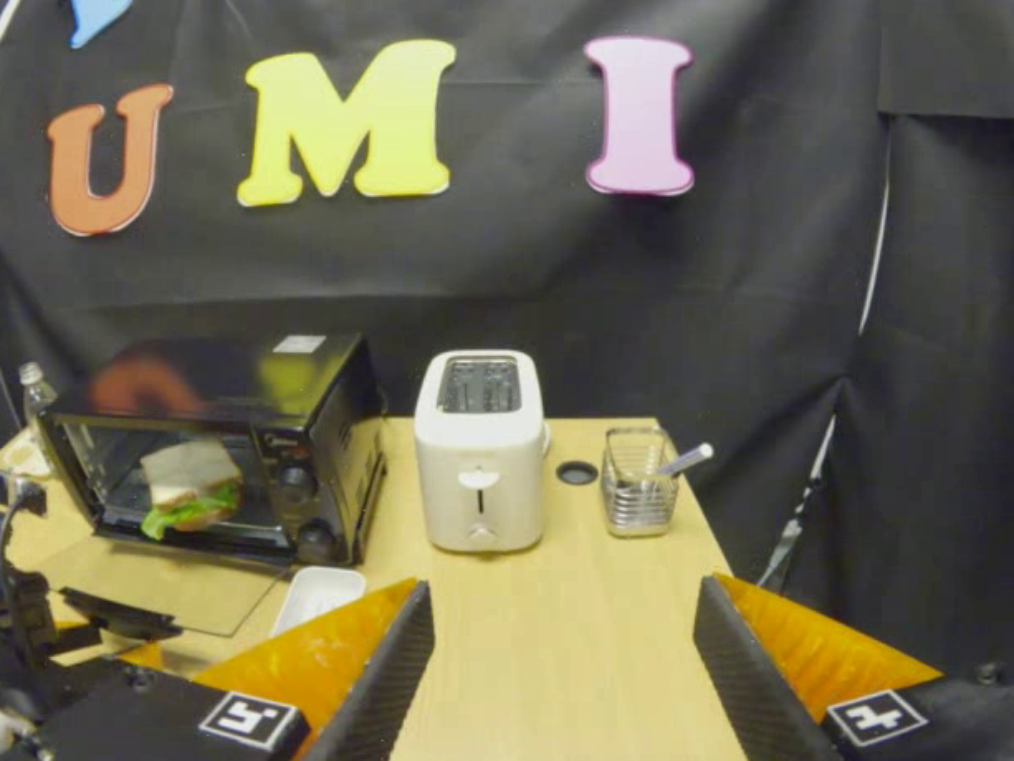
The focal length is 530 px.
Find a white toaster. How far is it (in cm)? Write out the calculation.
Position in the image: (482, 434)
Endpoints: (416, 451), (545, 451)
Apparent size = 545 − 416 = 129 px
True size ≈ 12.1 cm
Distance = focal length × true size / apparent size = 530 × 12.1 / 129 = 49.7 cm
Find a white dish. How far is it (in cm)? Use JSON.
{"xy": [328, 588], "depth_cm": 44.5}
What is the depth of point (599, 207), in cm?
78.1
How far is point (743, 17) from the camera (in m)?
0.636
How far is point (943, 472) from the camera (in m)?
0.665
